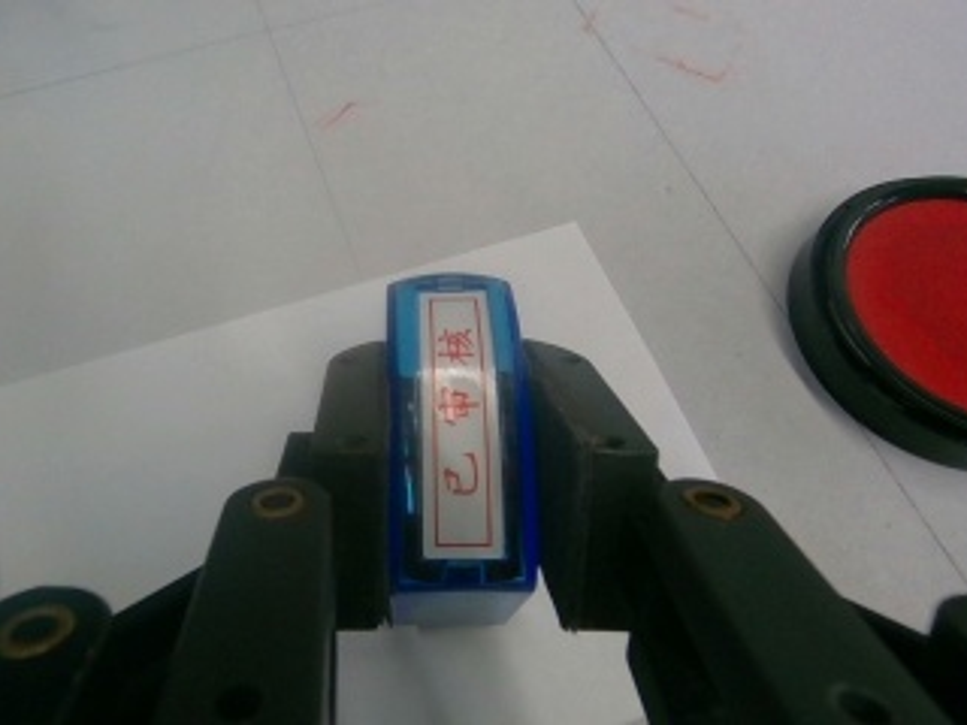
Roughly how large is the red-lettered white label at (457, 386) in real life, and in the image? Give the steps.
Actual size ≈ 3.7 cm
Endpoints: (454, 293), (464, 555)
Apparent size = sqrt((464 - 454)^2 + (555 - 293)^2) = 262 px
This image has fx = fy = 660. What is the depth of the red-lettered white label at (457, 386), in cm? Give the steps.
Distance = focal length * actual size / apparent size = 660 * 3.7 / 262 = 9.3 cm
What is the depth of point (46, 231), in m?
0.168
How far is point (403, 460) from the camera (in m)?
0.086
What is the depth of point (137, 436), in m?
0.145
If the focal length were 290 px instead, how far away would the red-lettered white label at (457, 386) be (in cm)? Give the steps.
Distance = focal length * actual size / apparent size = 290 * 3.7 / 262 = 4.1 cm
